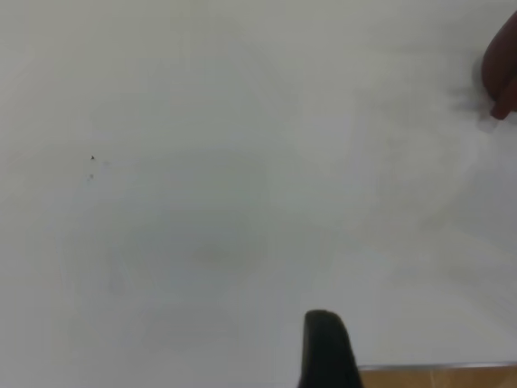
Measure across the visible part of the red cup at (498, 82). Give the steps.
Actual size ≈ 8.1 cm
Edge pixels: (498, 32), (498, 118)
Size in the image = 118 - 32 = 86 px
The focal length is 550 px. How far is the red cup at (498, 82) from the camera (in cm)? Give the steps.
Distance = focal length · actual size / size in the image = 550 · 8.1 / 86 = 51.8 cm
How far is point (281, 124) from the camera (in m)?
0.555
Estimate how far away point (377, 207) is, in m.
0.521
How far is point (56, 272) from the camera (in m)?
0.500
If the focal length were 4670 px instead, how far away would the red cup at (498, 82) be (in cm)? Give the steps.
Distance = focal length · actual size / size in the image = 4670 · 8.1 / 86 = 439.8 cm
